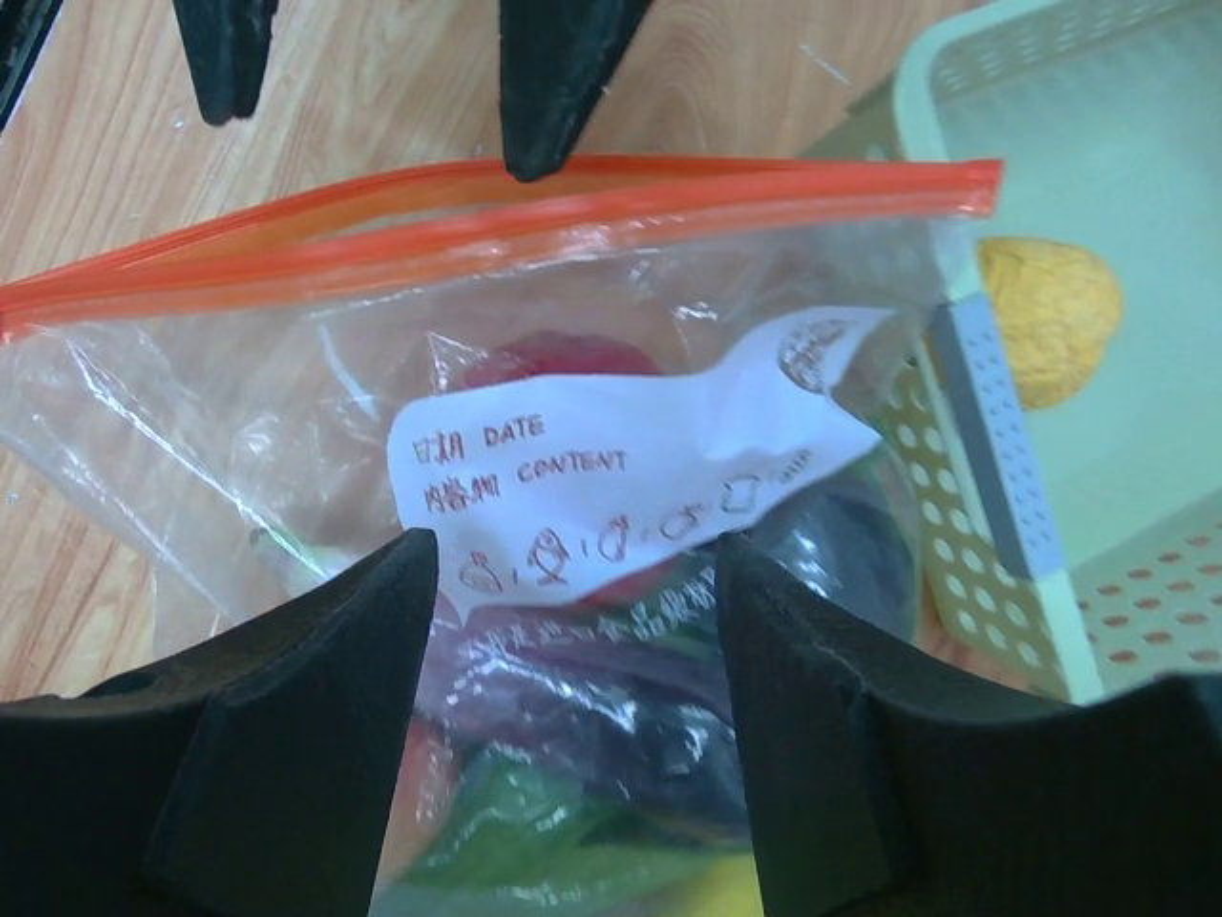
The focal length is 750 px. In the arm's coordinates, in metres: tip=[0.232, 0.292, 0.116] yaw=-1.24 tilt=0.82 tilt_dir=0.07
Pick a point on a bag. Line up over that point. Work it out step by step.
Bag: at (600, 367)
Where the gripper would land: (556, 535)
Offset right in the picture ≈ 0.010 m
Offset up in the picture ≈ 0.038 m
Picture right, in the arm's axes = (cos(yaw), sin(yaw)) = (cos(-1.24), sin(-1.24)) = (0.325, -0.946)
Picture up, in the arm's axes = (-sin(yaw), cos(yaw)) = (0.946, 0.325)
Move = offset right · picture right + offset up · picture up = 0.010 · (0.325, -0.946) + 0.038 · (0.946, 0.325) = (0.039, 0.003) m
Target = tip + move = (0.232, 0.292) + (0.039, 0.003) = (0.271, 0.295) m
Distance to move = √(0.039² + 0.003²) = 0.039 m
Lined up before moving (within 0.02 m)? 0.039 ≥ 0.02, so no
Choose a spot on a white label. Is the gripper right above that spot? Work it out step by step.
White label: at (558, 486)
Where the gripper would land: (556, 535)
Offset right in the picture ≈ 0.000 m
Offset up in the picture ≈ 0.012 m
Picture right, in the arm's axes = (cos(yaw), sin(yaw)) = (cos(-1.24), sin(-1.24)) = (0.325, -0.946)
Picture up, in the arm's axes = (-sin(yaw), cos(yaw)) = (0.946, 0.325)
Move = offset right · picture right + offset up · picture up = 0.000 · (0.325, -0.946) + 0.012 · (0.946, 0.325) = (0.011, 0.004) m
Target = tip + move = (0.232, 0.292) + (0.011, 0.004) = (0.243, 0.296) m
Distance to move = √(0.011² + 0.004²) = 0.012 m
Lined up (within 0.02 m)? 0.012 < 0.02, so yes
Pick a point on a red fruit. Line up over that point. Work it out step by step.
Red fruit: at (545, 352)
Where the gripper would land: (556, 535)
Offset right in the picture ≈ -0.002 m
Offset up in the picture ≈ 0.041 m
Picture right, in the arm's axes = (cos(yaw), sin(yaw)) = (cos(-1.24), sin(-1.24)) = (0.325, -0.946)
Picture up, in the arm's axes = (-sin(yaw), cos(yaw)) = (0.946, 0.325)
Move = offset right · picture right + offset up · picture up = -0.002 · (0.325, -0.946) + 0.041 · (0.946, 0.325) = (0.038, 0.015) m
Target = tip + move = (0.232, 0.292) + (0.038, 0.015) = (0.270, 0.307) m
Distance to move = √(0.038² + 0.015²) = 0.041 m
Lined up before moving (within 0.02 m)? 0.041 ≥ 0.02, so no
